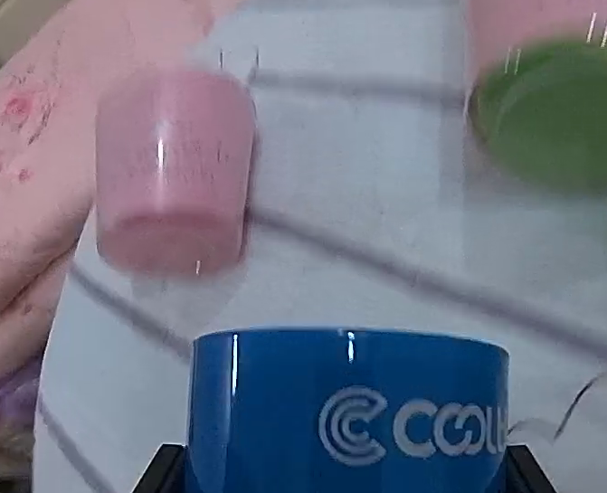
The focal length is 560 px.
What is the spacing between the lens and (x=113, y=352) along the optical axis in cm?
23.8

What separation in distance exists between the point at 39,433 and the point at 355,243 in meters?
0.19

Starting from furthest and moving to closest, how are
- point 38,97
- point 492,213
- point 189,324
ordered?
point 38,97
point 189,324
point 492,213

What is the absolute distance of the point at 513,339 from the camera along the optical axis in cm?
14.6

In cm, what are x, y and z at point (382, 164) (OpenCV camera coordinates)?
(2.8, -3.0, 20.2)

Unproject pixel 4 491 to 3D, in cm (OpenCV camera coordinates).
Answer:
(-44.2, 33.8, 67.2)

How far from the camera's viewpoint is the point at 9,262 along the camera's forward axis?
770mm

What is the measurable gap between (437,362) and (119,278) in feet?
0.68

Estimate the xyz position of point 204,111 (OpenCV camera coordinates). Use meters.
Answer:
(-0.037, -0.051, 0.206)

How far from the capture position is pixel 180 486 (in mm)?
99

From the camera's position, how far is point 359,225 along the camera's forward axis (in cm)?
19.5

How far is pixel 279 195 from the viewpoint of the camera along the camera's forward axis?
22.4 centimetres

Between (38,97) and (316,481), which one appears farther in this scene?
(38,97)

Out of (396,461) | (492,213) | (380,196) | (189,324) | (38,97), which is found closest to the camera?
(396,461)

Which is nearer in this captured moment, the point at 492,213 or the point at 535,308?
the point at 535,308

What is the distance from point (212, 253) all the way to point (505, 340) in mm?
113

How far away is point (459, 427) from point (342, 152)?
0.15m

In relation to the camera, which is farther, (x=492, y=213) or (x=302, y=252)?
(x=302, y=252)

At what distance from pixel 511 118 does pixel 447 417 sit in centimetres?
8.3

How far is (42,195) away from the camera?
2.470 feet

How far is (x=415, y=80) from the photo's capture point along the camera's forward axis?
8.41 inches

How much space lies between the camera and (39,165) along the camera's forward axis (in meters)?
0.81

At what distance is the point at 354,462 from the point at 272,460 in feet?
0.04
